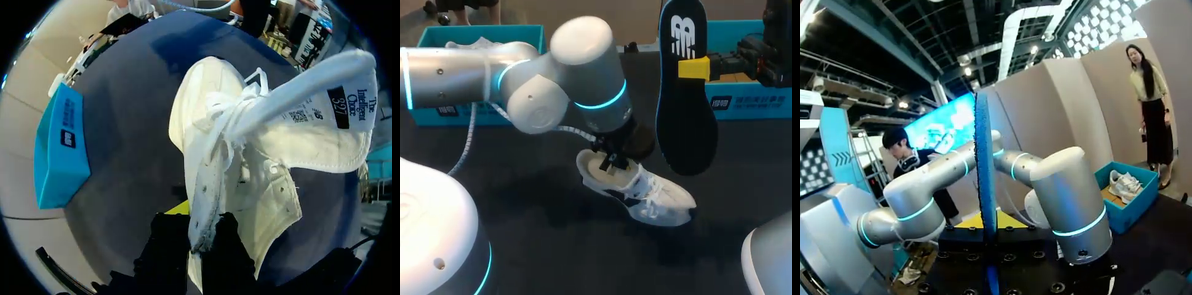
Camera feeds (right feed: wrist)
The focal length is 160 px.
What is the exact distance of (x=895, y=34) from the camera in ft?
9.991

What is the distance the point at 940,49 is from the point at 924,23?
4.867ft

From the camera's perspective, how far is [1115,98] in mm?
1644

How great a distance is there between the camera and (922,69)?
4840 millimetres

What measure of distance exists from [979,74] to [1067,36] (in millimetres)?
4256

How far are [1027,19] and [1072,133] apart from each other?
4906 millimetres

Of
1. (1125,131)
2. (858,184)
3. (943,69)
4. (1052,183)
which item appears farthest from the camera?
(943,69)

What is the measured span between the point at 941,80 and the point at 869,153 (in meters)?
4.816

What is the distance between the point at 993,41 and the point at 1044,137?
4922 mm

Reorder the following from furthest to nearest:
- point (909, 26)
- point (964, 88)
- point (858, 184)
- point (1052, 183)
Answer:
point (964, 88)
point (909, 26)
point (858, 184)
point (1052, 183)

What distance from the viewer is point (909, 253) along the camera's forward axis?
6.730 feet

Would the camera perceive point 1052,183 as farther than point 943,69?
No

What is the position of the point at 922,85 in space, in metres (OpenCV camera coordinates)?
(-2.904, -2.484, 5.546)

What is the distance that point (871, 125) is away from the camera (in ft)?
15.838

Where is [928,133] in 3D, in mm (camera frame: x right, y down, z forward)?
(-804, -172, 1785)

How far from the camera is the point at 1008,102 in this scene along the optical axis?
1.940 m

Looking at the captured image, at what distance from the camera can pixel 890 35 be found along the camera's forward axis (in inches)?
112.88

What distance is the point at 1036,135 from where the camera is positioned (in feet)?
6.281

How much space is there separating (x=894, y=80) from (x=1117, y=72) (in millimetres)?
6045

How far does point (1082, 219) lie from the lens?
0.179 m

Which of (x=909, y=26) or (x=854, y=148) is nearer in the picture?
(x=854, y=148)

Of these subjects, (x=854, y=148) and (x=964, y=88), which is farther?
(x=964, y=88)

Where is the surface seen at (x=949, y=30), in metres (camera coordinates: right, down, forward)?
(-1.397, -3.625, 3.837)
